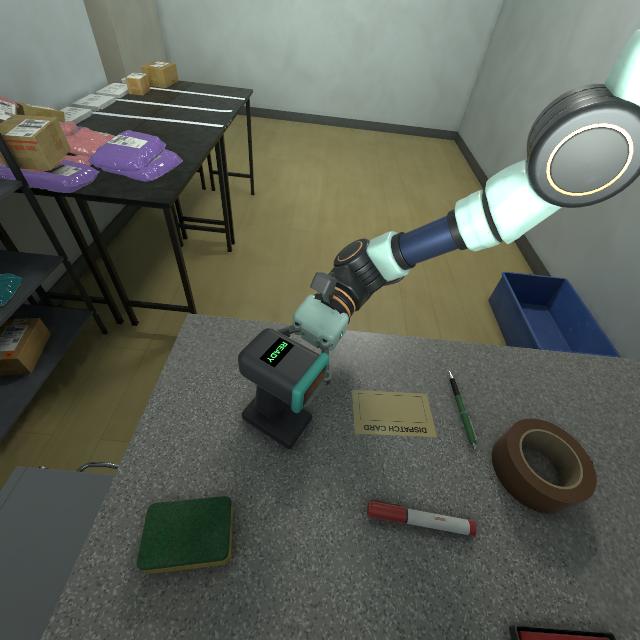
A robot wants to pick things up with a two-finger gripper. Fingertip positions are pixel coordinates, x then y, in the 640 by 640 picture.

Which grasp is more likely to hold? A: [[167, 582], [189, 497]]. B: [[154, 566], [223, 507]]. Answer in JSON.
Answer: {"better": "A", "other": "too_narrow"}

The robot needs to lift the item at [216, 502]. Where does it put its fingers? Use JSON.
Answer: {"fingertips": [[185, 581], [195, 495]]}

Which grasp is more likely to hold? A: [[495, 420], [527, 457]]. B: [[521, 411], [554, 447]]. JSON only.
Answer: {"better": "A", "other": "finger_hits_object"}

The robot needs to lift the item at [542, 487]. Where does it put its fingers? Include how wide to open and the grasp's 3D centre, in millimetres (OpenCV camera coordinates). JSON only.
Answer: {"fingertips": [[551, 478], [579, 519]], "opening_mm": 52, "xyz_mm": [330, 240, 462]}

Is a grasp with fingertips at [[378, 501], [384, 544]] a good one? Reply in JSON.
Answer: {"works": false, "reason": "off_balance"}

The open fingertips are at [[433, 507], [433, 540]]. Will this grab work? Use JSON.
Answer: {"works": true}

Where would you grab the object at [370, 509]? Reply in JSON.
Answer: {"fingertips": [[418, 503], [420, 537]]}

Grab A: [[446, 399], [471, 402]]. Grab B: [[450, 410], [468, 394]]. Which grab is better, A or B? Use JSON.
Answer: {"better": "A", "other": "slips"}

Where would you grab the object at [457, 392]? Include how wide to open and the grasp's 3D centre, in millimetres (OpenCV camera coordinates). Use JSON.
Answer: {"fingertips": [[444, 402], [474, 402]], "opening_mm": 52, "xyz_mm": [231, 137, 569]}

